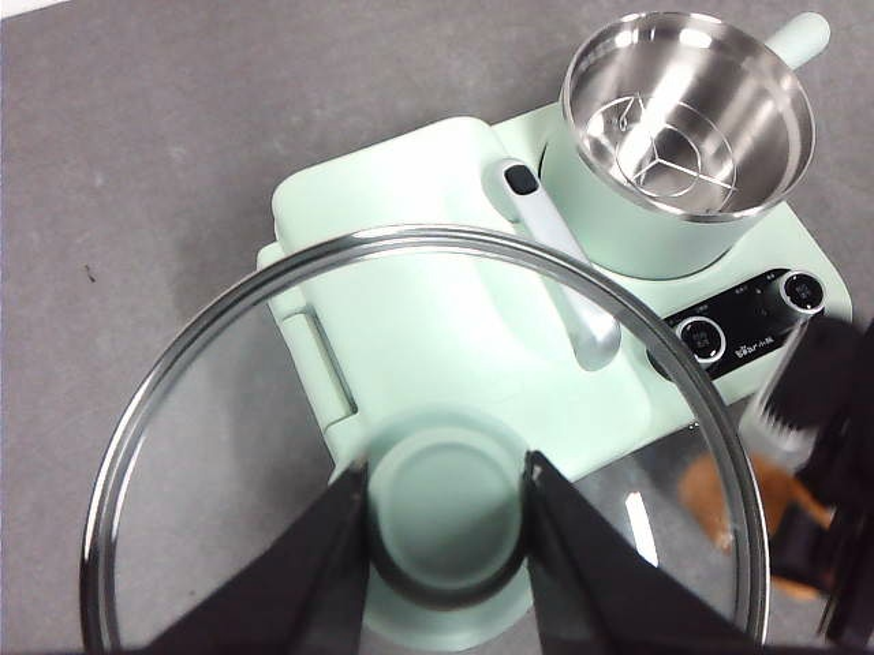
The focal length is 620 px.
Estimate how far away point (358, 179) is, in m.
0.413
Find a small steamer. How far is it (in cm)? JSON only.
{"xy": [683, 137], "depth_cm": 44.3}
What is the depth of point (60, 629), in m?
0.387
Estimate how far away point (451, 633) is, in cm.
11.7
